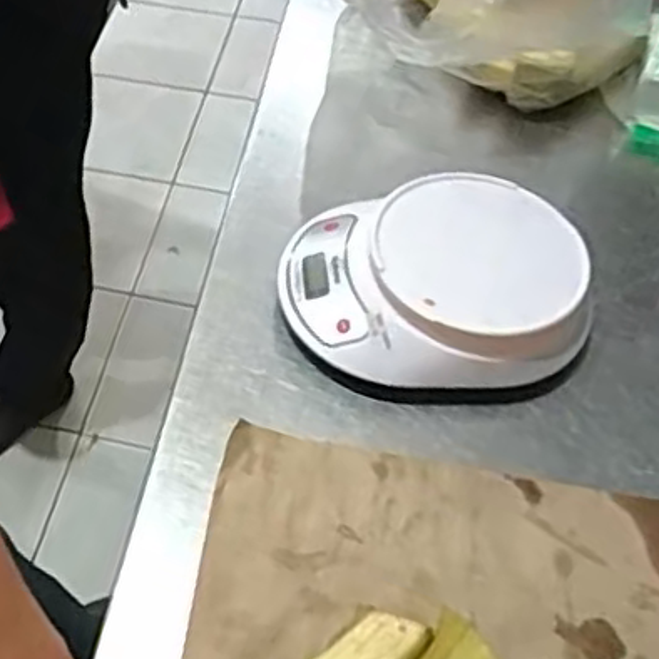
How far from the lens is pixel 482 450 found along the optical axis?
608 millimetres

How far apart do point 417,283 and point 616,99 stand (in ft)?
1.05

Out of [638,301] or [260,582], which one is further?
[638,301]

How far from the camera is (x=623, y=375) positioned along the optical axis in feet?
2.16

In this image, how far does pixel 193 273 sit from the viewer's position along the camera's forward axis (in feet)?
6.00

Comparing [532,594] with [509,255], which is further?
[509,255]

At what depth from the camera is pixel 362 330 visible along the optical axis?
61.1 centimetres

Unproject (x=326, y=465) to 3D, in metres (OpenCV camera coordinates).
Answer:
(-0.004, 0.080, 0.580)

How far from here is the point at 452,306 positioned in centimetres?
59.9

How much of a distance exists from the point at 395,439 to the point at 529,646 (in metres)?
0.14

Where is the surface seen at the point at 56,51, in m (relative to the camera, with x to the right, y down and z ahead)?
(-0.274, -0.279, 0.906)

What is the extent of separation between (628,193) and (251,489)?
41.1 centimetres

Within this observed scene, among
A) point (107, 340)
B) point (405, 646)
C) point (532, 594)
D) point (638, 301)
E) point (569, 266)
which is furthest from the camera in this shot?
point (107, 340)

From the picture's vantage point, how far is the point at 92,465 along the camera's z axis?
153.4cm

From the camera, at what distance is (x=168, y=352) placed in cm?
171.7

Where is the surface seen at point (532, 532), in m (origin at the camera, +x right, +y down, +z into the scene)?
(0.114, 0.115, 0.578)

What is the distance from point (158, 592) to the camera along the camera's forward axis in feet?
1.78

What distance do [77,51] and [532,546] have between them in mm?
636

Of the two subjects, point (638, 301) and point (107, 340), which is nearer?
point (638, 301)

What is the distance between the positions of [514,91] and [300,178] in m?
0.20

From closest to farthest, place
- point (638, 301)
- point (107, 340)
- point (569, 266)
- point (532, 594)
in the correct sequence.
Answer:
point (532, 594) < point (569, 266) < point (638, 301) < point (107, 340)

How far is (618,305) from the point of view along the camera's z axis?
69.7 cm

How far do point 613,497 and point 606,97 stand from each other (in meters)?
0.37
